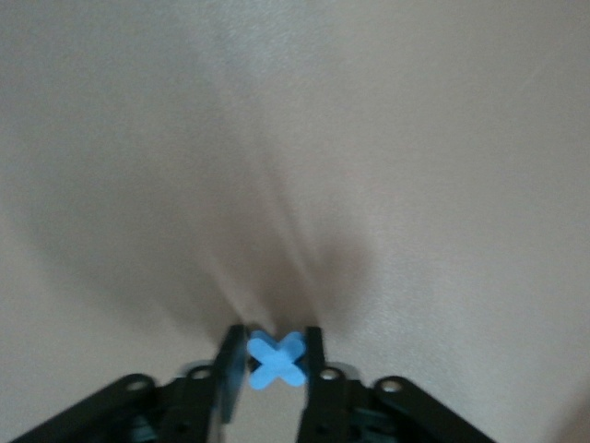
Looking at this photo, would you say pixel (201,27) is nearer to the camera than pixel (532,318)? Yes or no? Answer: yes
What distance separates the light blue X-shaped letter at (277,362) from the camera in inches? Answer: The depth is 5.8 inches.
Find the depth of pixel (361,134). (Unit: inches) Answer: 5.6 inches or so.
Compute the depth of pixel (464,72) in camera coordinates. (Unit: inches) Answer: Depth: 5.5 inches.
Tell me the distance from the viewpoint to pixel (382,72). (Unit: inches) Answer: Somewhere near 5.4 inches.
What's the camera depth reading for pixel (21,190) in inches? Answer: 5.6 inches from the camera.
Please compute the straight-line distance between the light blue X-shaped letter at (277,362) and pixel (201,27). (Unit: inches) Answer: Roughly 5.3 inches.
